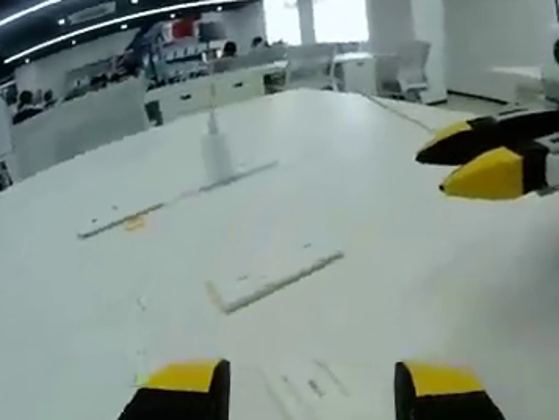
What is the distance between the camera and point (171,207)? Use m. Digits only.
0.427
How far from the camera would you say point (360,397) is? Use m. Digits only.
0.159
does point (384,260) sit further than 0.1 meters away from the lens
yes
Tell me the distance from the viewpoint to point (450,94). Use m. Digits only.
4.193
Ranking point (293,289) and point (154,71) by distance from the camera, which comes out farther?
point (154,71)
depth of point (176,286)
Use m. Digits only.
0.276
